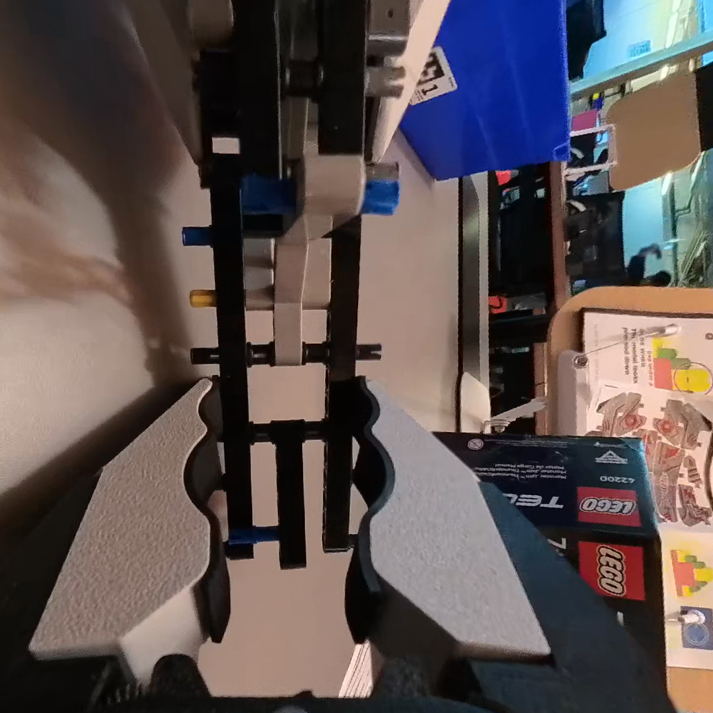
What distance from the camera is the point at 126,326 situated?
12.0 cm

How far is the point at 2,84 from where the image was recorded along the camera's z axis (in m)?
0.099

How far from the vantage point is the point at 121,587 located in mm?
60

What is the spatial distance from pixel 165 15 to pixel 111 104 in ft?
0.143

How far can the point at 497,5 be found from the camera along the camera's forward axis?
10.33 inches

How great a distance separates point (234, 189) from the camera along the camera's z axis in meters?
0.111

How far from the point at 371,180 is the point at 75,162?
3.42 inches

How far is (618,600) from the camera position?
0.256m

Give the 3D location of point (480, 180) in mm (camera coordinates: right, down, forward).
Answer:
(153, -222, 671)

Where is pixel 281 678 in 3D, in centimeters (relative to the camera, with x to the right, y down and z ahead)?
(-3.1, 13.4, 16.2)

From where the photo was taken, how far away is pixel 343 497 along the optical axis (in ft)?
0.443

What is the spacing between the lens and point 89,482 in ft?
0.262

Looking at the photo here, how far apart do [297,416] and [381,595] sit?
133mm

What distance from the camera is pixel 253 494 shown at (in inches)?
6.36

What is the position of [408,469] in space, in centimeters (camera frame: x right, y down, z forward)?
(1.0, 2.5, 9.5)

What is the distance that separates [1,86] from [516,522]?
5.65 inches
